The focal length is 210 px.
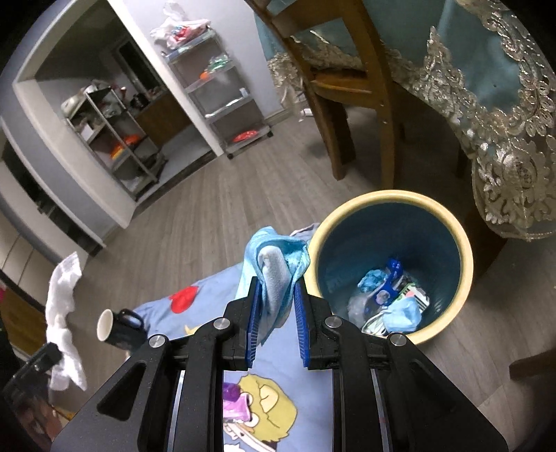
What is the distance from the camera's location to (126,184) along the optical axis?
179.7 centimetres

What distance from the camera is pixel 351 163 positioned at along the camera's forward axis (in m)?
0.83

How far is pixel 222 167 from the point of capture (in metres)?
1.34

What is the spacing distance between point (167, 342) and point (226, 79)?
4.930 ft

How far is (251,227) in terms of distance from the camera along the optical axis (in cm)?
84.7

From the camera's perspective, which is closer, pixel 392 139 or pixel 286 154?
pixel 392 139

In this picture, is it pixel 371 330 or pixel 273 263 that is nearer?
pixel 273 263

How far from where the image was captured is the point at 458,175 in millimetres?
556

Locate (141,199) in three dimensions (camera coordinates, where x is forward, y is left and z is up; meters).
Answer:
(1.865, 1.414, 0.316)

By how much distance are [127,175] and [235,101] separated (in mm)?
1548

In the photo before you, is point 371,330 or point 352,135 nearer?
point 371,330

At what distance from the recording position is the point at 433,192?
578 millimetres

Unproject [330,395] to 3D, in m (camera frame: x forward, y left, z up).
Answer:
(0.210, -0.068, -0.215)

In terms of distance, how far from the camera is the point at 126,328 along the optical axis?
35.7cm

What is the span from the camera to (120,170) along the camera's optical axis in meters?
1.74

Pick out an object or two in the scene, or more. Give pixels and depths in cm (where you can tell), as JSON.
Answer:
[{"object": "crumpled blue face mask", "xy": [275, 264], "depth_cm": 11.0}, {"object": "teal bin", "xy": [466, 250]}]

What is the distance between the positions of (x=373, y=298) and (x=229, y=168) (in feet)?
3.77

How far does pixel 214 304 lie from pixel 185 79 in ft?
4.42
